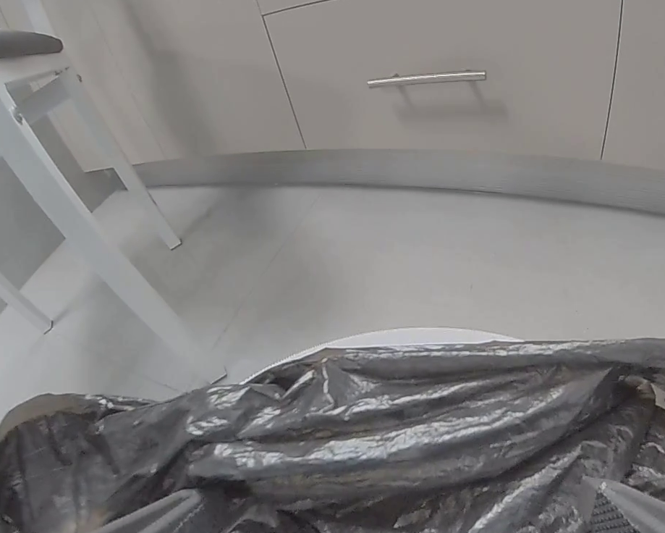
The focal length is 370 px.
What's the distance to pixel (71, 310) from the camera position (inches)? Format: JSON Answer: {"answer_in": 28.2}
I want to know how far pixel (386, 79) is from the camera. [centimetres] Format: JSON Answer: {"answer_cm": 46.4}
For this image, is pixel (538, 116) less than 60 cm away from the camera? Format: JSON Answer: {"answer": true}
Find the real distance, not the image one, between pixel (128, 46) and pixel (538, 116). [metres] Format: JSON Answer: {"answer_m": 0.710}
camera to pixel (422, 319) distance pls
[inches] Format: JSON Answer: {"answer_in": 17.9}
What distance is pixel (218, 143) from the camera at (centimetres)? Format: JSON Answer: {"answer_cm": 71.0}
